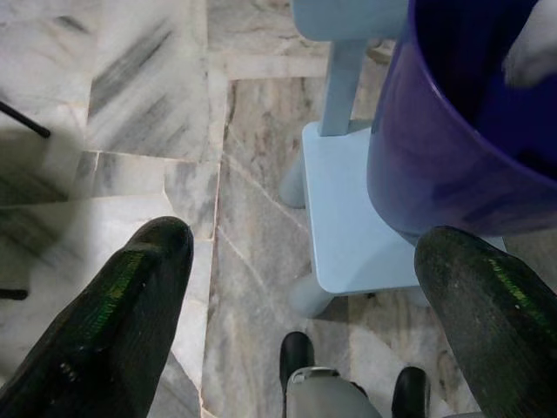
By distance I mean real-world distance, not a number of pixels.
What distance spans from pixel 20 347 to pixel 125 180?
0.398 meters

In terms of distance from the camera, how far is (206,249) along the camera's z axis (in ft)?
2.528

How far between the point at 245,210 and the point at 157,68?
461 millimetres

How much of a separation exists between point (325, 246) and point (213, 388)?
1.258 ft

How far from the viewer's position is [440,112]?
0.246 meters

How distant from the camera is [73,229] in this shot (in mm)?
800

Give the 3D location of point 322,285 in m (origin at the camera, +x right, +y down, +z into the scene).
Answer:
(0.058, 0.107, 0.495)

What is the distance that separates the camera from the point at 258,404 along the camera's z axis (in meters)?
0.671

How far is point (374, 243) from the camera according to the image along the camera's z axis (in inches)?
20.39

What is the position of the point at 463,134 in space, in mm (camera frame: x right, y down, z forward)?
(122, -49, 237)

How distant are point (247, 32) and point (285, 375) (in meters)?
0.861

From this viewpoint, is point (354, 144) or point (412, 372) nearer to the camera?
point (354, 144)

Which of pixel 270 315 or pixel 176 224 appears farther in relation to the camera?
pixel 270 315

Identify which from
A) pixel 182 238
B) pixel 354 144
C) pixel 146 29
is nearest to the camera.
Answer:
pixel 182 238

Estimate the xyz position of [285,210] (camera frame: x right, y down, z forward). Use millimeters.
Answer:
(9, 5, 806)

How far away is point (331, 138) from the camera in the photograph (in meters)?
0.572

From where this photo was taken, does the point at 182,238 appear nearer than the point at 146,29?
Yes

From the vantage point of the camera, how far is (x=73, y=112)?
2.898ft

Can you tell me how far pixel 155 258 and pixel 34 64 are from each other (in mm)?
1117

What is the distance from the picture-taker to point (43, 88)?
90.4 cm

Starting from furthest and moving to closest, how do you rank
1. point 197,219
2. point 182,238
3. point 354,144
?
point 197,219 → point 354,144 → point 182,238

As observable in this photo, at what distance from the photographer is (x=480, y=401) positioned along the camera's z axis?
73 mm
